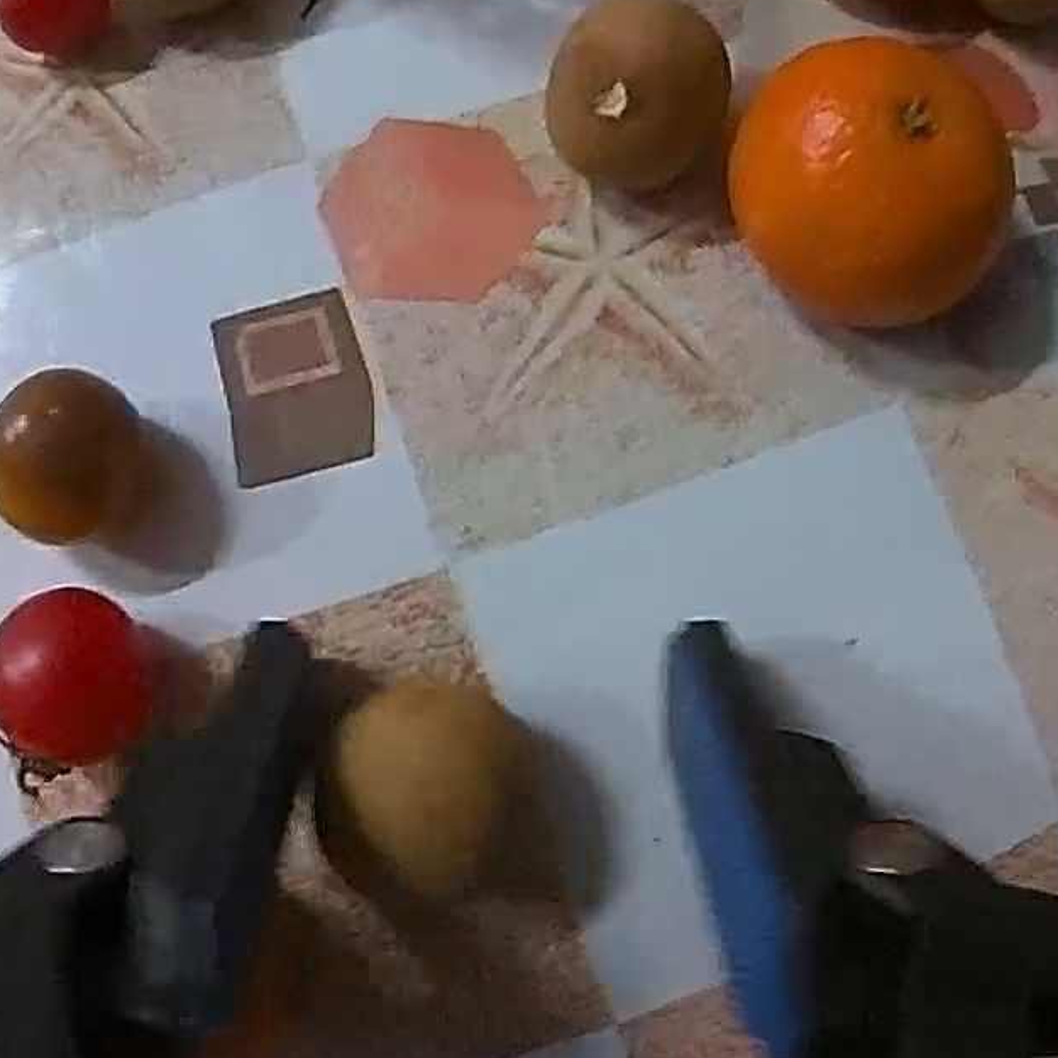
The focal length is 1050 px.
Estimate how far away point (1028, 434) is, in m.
0.14
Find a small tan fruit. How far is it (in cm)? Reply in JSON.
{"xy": [642, 66], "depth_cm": 13.0}
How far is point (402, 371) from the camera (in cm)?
14.1
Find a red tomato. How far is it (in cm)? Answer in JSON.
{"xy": [68, 686], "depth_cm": 11.1}
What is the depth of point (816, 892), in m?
0.07
